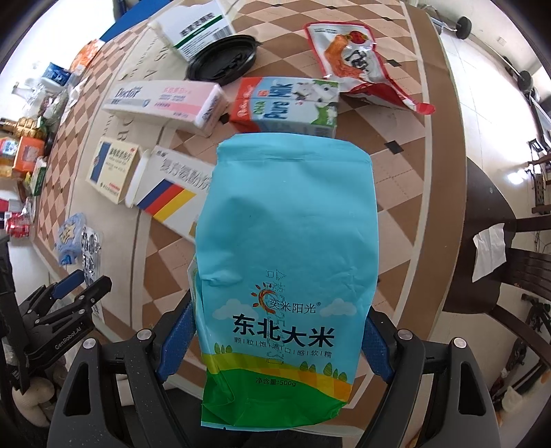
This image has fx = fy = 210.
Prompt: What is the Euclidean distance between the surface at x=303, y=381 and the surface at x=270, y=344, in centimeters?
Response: 3.2 centimeters

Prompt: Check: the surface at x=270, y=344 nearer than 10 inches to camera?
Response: yes

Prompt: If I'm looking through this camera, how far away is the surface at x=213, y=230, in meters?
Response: Roughly 0.100 meters from the viewpoint.

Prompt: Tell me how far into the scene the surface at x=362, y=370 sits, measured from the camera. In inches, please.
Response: Around 6.4 inches.

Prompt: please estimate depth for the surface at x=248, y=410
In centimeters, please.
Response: The depth is 9.6 centimeters.

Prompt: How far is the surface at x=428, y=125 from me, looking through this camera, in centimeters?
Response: Close to 16.8 centimeters.

